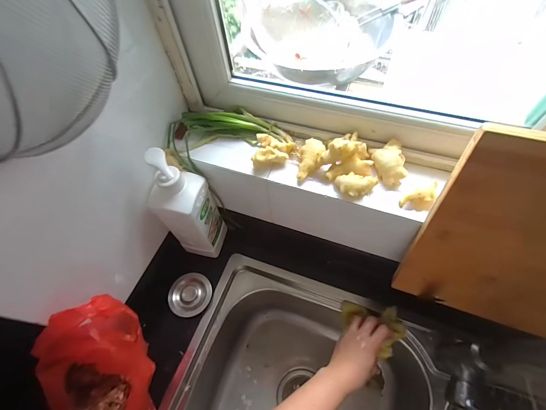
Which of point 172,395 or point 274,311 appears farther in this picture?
point 274,311

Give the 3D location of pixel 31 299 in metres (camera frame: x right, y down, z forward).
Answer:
(-0.296, 0.116, 0.347)

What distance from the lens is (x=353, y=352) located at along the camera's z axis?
46.3 centimetres

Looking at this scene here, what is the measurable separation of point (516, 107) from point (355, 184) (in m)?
0.29

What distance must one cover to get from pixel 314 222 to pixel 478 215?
44.3cm

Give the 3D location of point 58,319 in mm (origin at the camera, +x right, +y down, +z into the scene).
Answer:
(-257, 137, 339)

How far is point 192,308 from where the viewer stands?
1.811 ft

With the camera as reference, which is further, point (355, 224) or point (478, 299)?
point (355, 224)

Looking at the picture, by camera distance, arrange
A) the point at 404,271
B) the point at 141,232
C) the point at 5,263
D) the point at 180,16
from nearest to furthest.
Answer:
the point at 5,263, the point at 180,16, the point at 404,271, the point at 141,232

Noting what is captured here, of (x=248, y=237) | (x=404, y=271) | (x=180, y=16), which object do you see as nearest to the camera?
(x=180, y=16)

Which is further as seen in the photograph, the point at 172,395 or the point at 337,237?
the point at 337,237

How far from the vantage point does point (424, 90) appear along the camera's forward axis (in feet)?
1.83

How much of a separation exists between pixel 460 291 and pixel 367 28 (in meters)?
0.58

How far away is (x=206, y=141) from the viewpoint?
0.48m

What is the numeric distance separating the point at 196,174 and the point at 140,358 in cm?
30.1

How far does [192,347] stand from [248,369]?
19.9 cm

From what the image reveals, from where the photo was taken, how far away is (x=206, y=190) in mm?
489

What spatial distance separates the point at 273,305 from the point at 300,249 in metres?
0.16

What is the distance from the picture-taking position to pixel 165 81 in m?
0.44

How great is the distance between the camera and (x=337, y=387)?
16.53 inches

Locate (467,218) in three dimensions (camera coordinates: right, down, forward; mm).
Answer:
(233, 17, 339)

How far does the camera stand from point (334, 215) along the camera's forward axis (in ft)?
2.45

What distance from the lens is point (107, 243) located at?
0.44m
